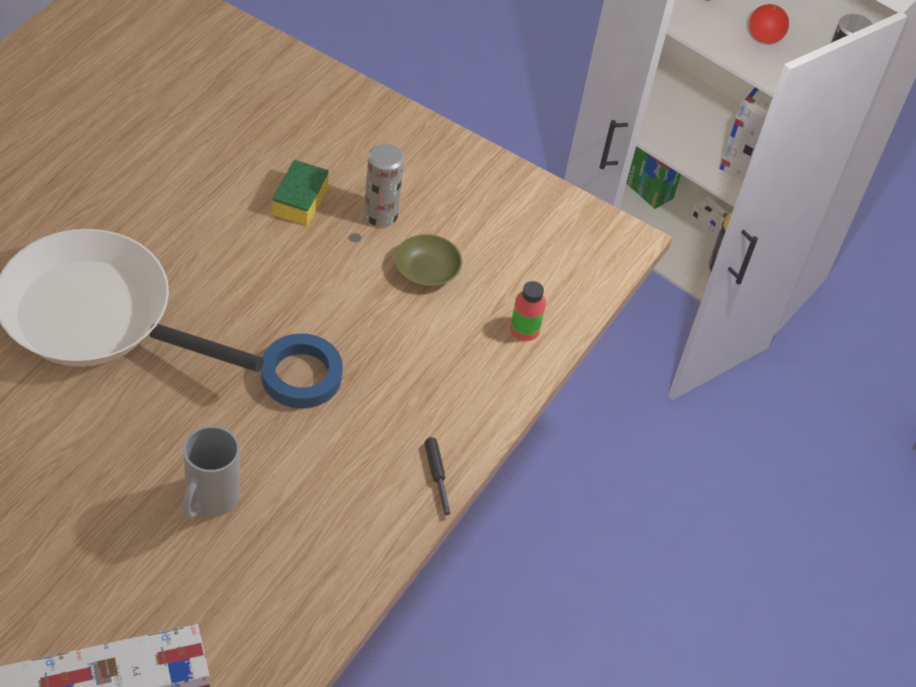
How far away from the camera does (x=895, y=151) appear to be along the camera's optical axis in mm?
3759

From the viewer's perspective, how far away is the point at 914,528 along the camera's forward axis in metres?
3.108

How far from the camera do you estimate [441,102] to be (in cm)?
370.4

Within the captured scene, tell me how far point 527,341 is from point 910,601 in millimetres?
1132

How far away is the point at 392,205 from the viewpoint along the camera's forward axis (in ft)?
7.847

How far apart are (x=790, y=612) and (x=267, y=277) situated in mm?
1247

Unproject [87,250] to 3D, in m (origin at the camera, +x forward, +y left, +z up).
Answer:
(2.317, 0.541, 0.136)

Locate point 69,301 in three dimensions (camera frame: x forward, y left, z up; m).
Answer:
(2.275, 0.557, 0.061)

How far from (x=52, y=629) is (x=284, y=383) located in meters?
0.461

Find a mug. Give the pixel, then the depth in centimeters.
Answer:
[215, 484], 202.6 centimeters

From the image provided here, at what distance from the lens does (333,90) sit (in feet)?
8.531

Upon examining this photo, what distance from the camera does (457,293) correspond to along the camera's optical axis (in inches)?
93.02

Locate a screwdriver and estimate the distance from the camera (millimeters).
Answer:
(437, 469), 2146 millimeters

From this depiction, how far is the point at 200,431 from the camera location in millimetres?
2043

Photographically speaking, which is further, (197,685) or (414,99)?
(414,99)

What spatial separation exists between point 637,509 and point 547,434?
0.236m

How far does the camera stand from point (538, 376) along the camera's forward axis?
7.491 feet

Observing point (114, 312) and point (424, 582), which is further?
point (424, 582)

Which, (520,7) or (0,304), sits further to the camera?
(520,7)
